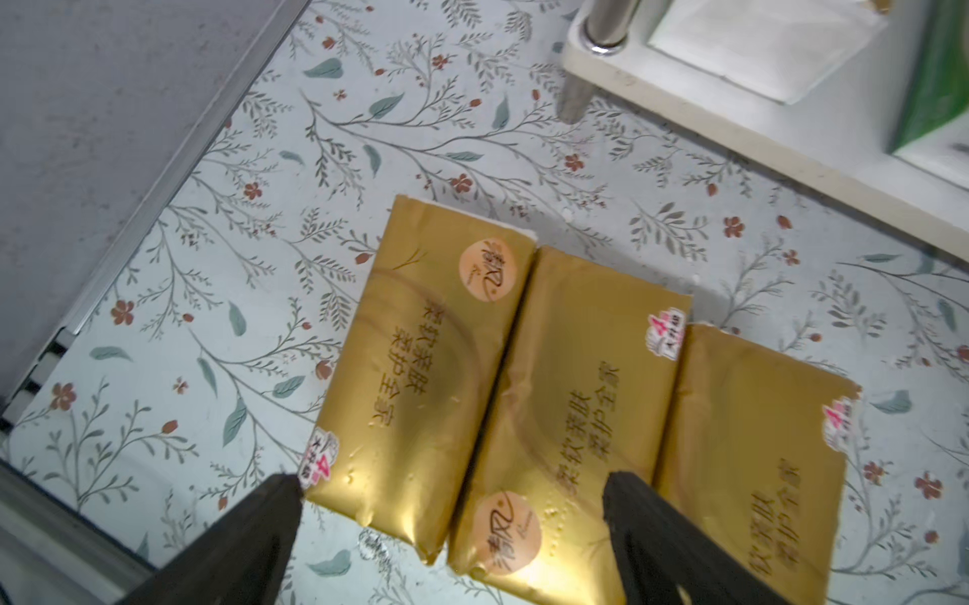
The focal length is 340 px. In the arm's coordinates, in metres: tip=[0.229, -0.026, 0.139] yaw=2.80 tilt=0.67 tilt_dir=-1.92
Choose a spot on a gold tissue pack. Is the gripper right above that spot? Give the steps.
Gold tissue pack: at (391, 439)
Spot straight below the gripper: (461, 444)
Gap right in the picture: about -0.031 m
Gap up in the picture: about 0.003 m
Picture right, in the arm's axes = (cos(yaw), sin(yaw)) = (cos(2.80), sin(2.80)) = (-0.942, 0.335)
Picture up, in the arm's axes = (-sin(yaw), cos(yaw)) = (-0.335, -0.942)
Move = gap right * picture right + gap up * picture up = -0.031 * (-0.942, 0.335) + 0.003 * (-0.335, -0.942) = (0.028, -0.013) m
New position = tip + move = (0.229, -0.026) + (0.028, -0.013) = (0.257, -0.039) m
Length of the move = sqrt(0.028^2 + (-0.013)^2) = 0.031 m
Lined up (within 0.02 m)? 0.031 >= 0.02, so no
